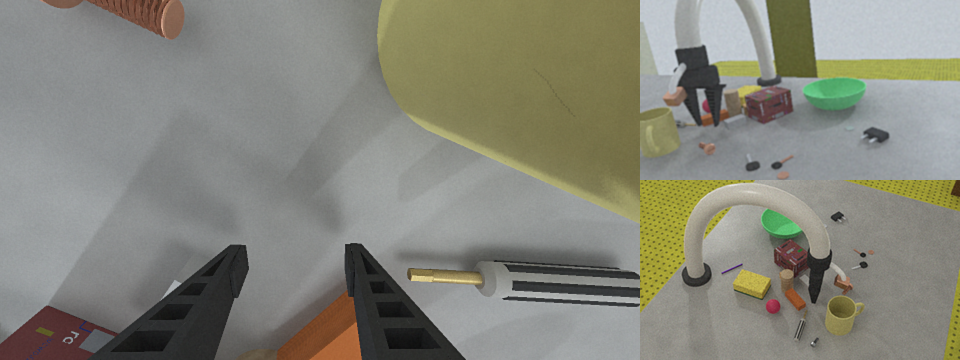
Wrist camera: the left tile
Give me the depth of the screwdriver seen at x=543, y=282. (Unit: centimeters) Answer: It's roughly 11.3 cm from the lens.
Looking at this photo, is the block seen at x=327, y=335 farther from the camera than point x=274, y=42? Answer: Yes
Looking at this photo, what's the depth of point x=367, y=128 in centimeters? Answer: Depth: 10.3 cm.
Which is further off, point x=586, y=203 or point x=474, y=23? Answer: Point x=586, y=203 is more distant.
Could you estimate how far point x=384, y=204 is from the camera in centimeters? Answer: That's 11.5 cm.
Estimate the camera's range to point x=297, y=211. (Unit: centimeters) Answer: Close to 11.5 cm.
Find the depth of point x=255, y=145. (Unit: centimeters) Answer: It's about 10.5 cm away.
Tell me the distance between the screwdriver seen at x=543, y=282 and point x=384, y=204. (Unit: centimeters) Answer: Just about 7.6 cm.
